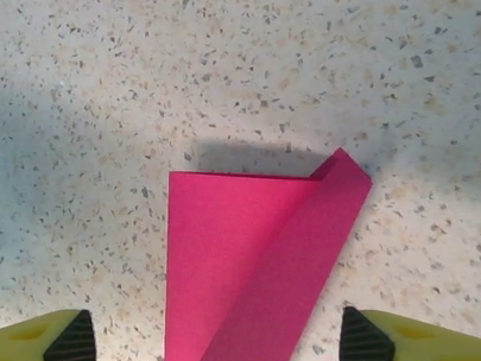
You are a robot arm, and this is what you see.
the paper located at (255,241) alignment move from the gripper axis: right by 15 millimeters / down by 32 millimeters
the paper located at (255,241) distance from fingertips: 83 millimeters
